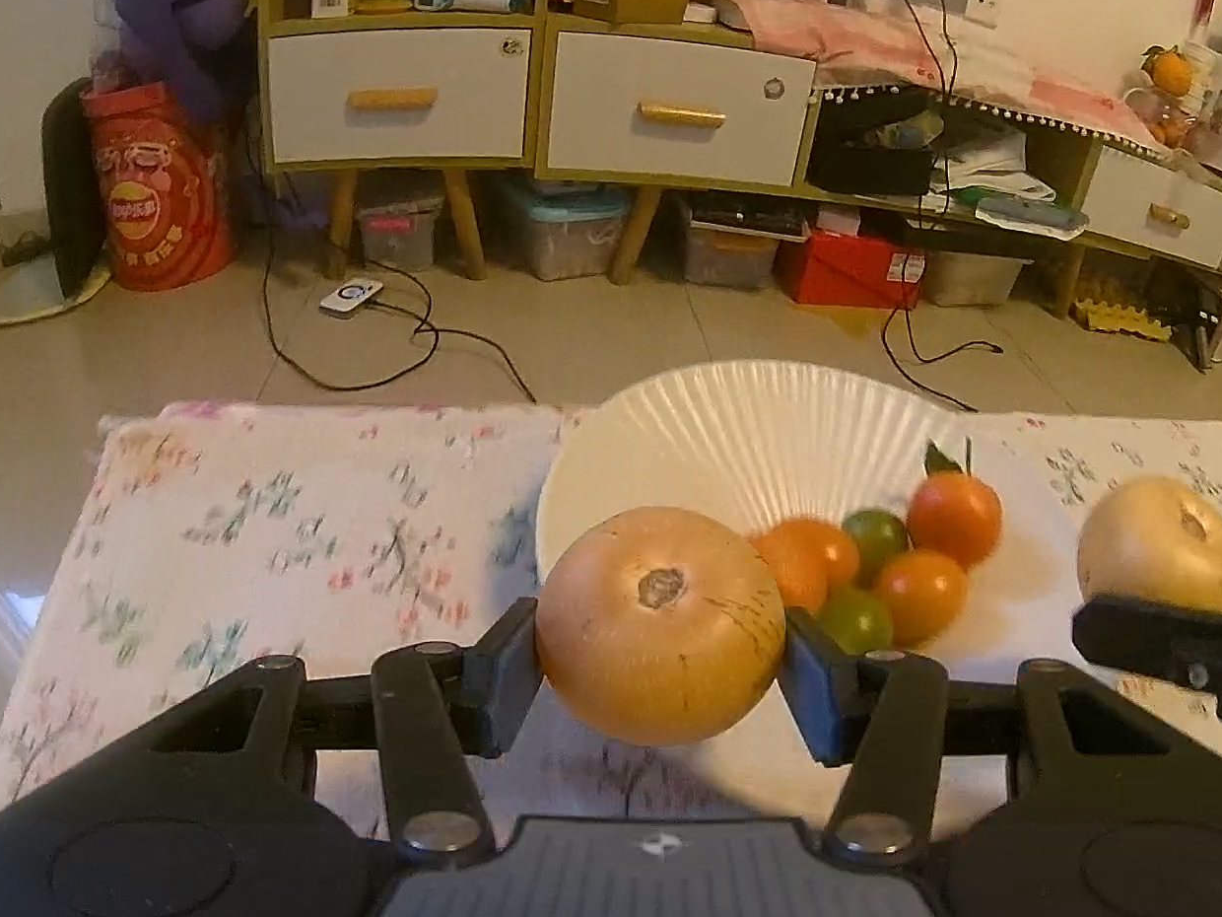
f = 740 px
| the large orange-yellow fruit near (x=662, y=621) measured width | 46 mm |
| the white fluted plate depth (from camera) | 305 mm |
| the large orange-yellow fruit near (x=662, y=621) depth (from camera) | 127 mm |
